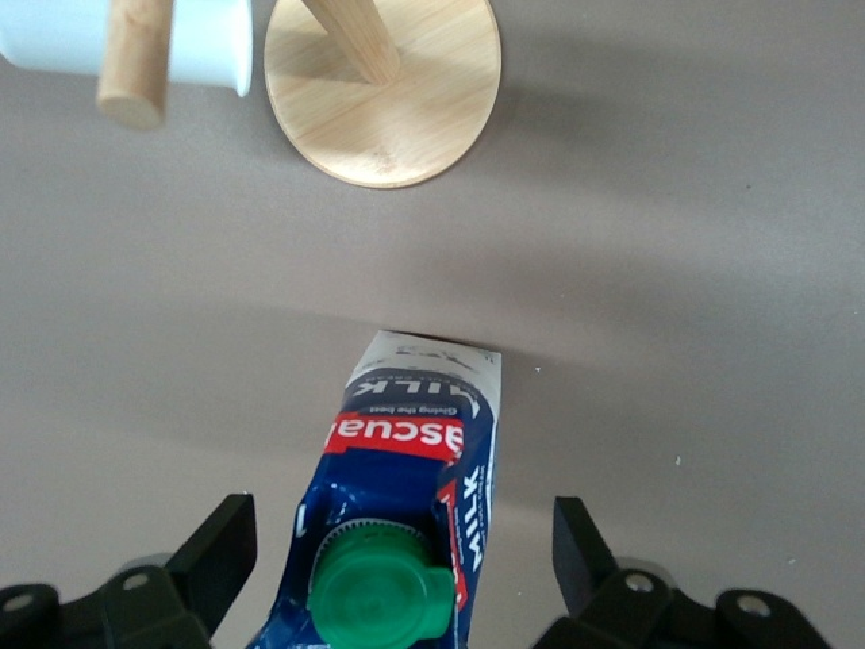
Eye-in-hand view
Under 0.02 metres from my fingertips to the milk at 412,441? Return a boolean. False
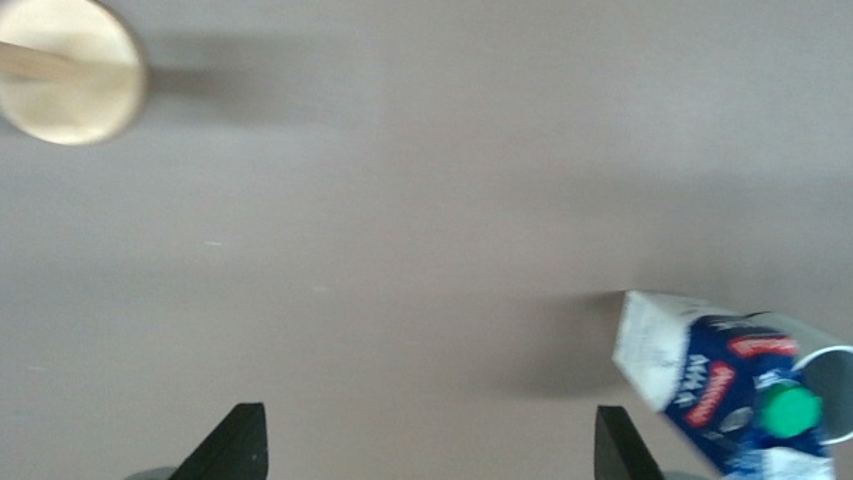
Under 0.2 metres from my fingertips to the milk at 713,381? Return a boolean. False
